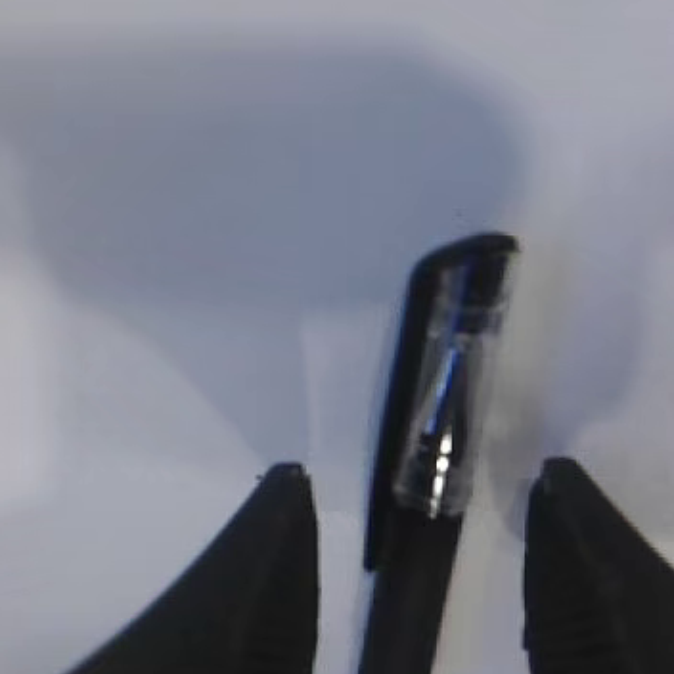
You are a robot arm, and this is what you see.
Operator: Along the viewing direction, how far away is the pen barrel at (418, 548)?
A. 465 millimeters
B. 238 millimeters
C. 122 millimeters
D. 905 millimeters
Robot: C
Operator: In the end effector's frame, where vertically is the pen barrel at (418, 548) compared with the gripper's line of pointing, in millimetres?
Robot: down by 8 millimeters
